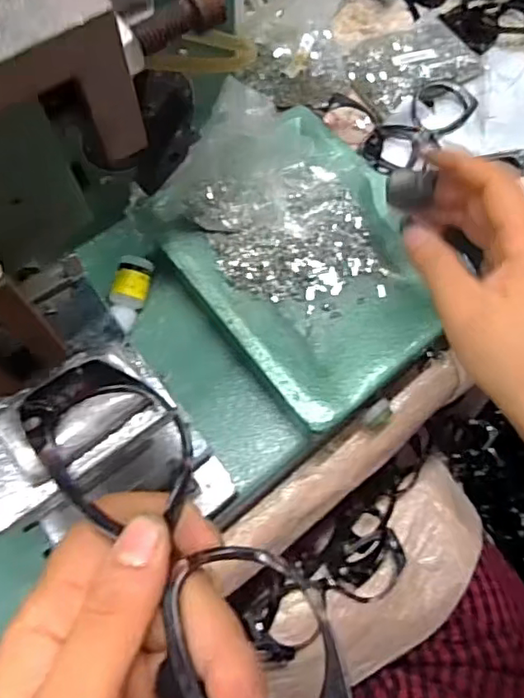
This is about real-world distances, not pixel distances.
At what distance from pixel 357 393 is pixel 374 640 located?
0.283 metres

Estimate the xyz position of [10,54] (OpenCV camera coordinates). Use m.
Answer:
(-0.050, -0.058, 0.109)

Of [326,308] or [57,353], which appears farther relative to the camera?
[326,308]

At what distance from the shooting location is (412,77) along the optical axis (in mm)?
516

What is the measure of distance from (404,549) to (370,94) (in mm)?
420

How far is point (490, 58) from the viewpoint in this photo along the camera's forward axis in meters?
0.563

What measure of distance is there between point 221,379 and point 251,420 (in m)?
0.032

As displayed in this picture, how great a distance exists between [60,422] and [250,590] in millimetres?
389

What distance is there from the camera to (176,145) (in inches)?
13.51

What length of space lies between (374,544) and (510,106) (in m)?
0.425

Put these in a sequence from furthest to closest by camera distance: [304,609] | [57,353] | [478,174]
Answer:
[304,609]
[478,174]
[57,353]

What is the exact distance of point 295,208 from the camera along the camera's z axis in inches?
15.54

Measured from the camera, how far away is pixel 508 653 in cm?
52.1

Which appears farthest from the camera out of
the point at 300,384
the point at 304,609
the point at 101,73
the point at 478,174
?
the point at 304,609

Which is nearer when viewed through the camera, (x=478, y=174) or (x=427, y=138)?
(x=478, y=174)

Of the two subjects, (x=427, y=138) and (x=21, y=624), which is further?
(x=427, y=138)

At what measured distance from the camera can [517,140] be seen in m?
0.505

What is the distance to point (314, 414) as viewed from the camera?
1.132 ft

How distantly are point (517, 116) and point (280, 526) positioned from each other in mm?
411

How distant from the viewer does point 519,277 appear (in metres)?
0.286

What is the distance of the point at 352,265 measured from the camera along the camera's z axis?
0.393 metres

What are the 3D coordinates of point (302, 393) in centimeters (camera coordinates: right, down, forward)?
(2.3, 2.4, 35.1)

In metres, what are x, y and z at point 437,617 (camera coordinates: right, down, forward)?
(0.149, 0.222, 0.542)
